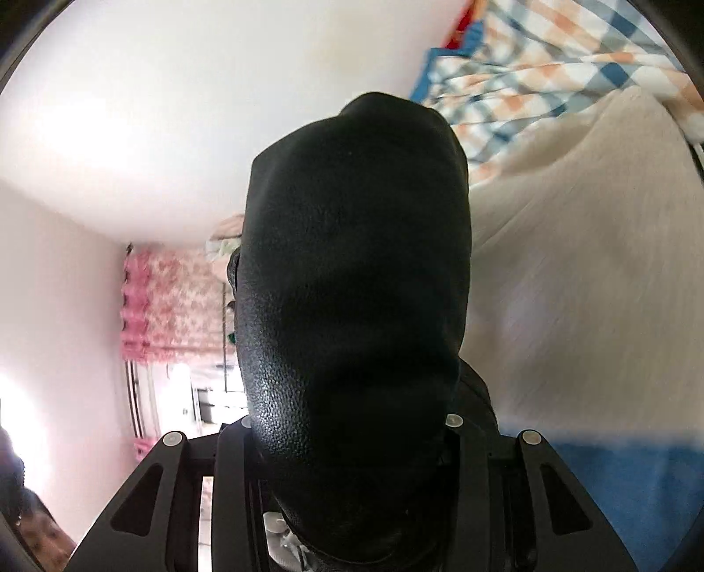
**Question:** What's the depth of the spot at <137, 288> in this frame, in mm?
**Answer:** 1881

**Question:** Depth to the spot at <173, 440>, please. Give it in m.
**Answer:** 0.071

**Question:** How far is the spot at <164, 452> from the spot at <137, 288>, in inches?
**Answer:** 100.6

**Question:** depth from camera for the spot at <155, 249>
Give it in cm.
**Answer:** 203.5

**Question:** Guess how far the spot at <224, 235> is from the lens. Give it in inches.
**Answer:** 71.6

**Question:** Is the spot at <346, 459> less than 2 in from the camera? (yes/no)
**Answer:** no

